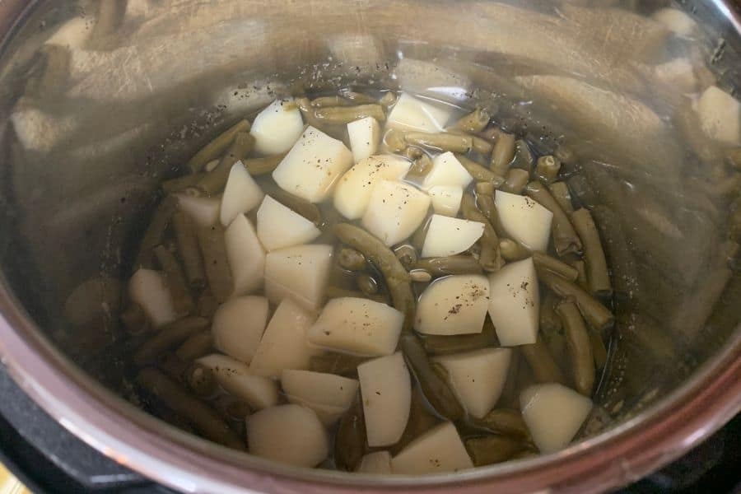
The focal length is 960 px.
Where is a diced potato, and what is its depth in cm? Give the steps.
Pixel: (385, 398)
Opposite edges: (384, 445), (385, 356)
Size in pixels = sqrt((385 - 384)^2 + (445 - 356)^2) = 89 px
Physical size ≈ 3.4 cm
Distance = focal length * physical size / size in pixels = 960 * 3.4 / 89 = 36.7 cm
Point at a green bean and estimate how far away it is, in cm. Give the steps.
Pixel: (188, 407)
Opposite edges: (140, 370), (244, 449)
Size in pixels = sqrt((244 - 140)^2 + (449 - 370)^2) = 131 px
Physical size ≈ 4.9 cm
Distance = focal length * physical size / size in pixels = 960 * 4.9 / 131 = 35.9 cm
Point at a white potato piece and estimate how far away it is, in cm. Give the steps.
Pixel: (357, 327)
Opposite edges: (309, 328), (401, 328)
Size in pixels = 401 - 309 = 92 px
Physical size ≈ 3.6 cm
Distance = focal length * physical size / size in pixels = 960 * 3.6 / 92 = 37.6 cm
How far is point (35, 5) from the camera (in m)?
0.339
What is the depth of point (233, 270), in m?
0.404
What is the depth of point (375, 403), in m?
0.366
